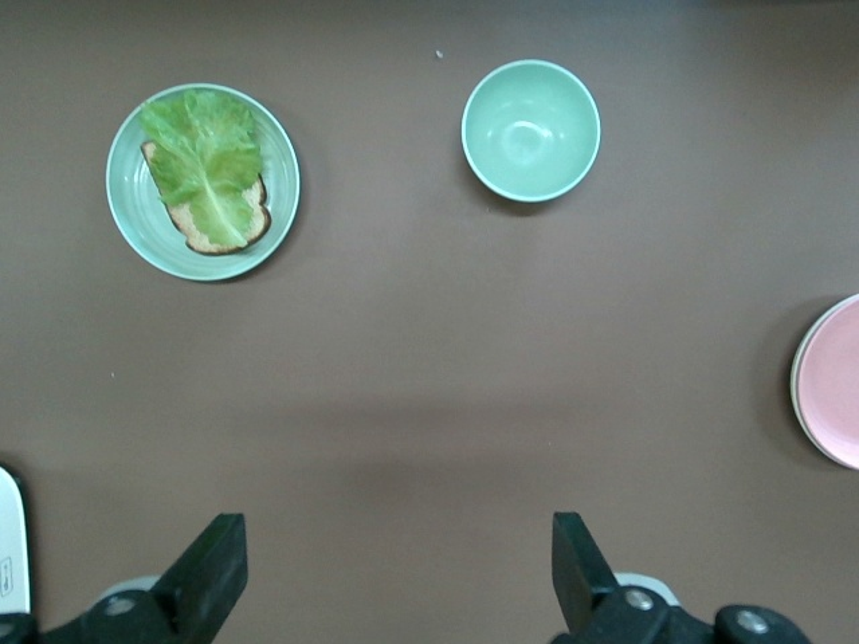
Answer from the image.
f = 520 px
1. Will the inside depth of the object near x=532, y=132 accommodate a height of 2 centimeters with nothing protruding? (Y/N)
Y
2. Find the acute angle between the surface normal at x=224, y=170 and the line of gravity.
About 21 degrees
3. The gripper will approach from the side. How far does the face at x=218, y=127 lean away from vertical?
About 79 degrees
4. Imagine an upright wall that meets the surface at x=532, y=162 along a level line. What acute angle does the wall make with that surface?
About 83 degrees
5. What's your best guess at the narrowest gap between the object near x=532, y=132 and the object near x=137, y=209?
About 17 centimeters
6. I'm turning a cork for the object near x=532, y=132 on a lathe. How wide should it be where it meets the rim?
About 13 centimeters
